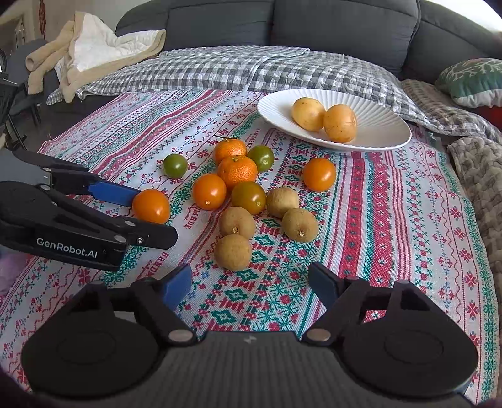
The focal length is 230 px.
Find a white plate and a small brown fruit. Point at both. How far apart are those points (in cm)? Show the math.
White plate: pixel (380, 129), depth ≈ 27.7 cm
Small brown fruit: pixel (300, 225), depth ≈ 16.7 cm
Difference across the image ≈ 19.5 cm
Depth difference = 27.7 − 16.7 = 11.0 cm
Total distance = √(difference across the image² + depth difference²) = √(19.5² + 11.0²) = 22.4 cm
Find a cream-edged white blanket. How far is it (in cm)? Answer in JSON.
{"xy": [88, 50], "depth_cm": 78.9}
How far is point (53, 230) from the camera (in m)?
0.080
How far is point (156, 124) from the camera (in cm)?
34.4
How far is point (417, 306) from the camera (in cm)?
6.7
